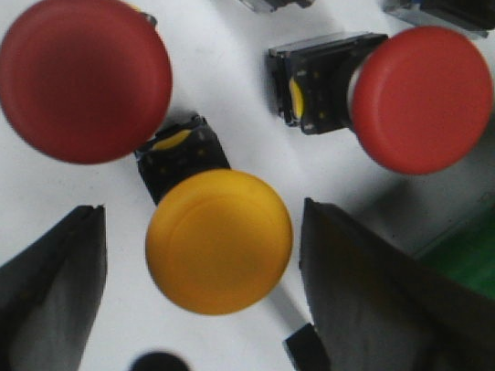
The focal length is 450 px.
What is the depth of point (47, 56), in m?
0.096
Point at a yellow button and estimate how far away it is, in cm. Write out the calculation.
Position in the image: (219, 236)
Edge pixels: (146, 241), (291, 241)
Span in pixels = 291 - 146 = 145 px
Real span ~ 3.8 cm
Distance = focal length * real span / span in pixels = 450 * 3.8 / 145 = 11.8 cm
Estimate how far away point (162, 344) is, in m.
0.202
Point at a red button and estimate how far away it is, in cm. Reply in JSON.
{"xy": [84, 78], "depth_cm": 9.8}
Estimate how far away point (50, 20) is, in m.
0.095
